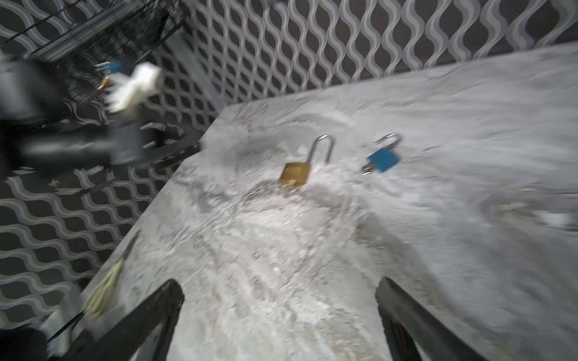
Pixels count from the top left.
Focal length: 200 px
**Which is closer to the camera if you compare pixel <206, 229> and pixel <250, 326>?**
Pixel <250, 326> is closer to the camera.

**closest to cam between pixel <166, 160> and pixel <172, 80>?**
Pixel <166, 160>, I think.

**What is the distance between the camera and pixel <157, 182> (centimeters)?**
Close to 71.6 centimetres.

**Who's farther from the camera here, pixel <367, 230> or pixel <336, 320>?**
The farther one is pixel <367, 230>.

